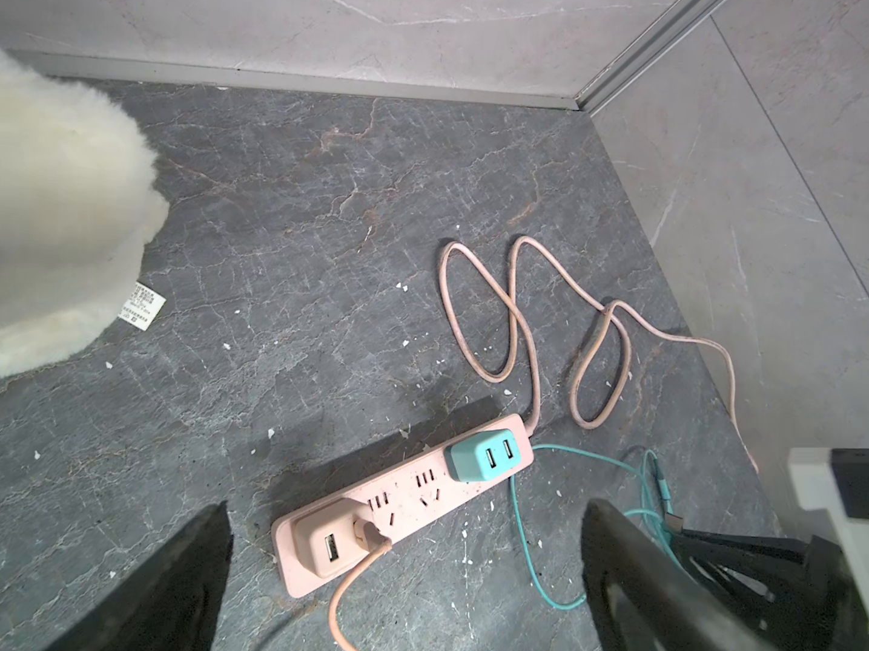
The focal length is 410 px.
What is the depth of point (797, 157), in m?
0.53
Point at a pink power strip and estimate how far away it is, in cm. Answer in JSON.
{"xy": [413, 493], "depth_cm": 30.6}
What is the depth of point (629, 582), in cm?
7.3
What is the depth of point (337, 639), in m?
0.28
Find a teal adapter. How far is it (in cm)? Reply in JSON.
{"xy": [481, 456], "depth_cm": 29.3}
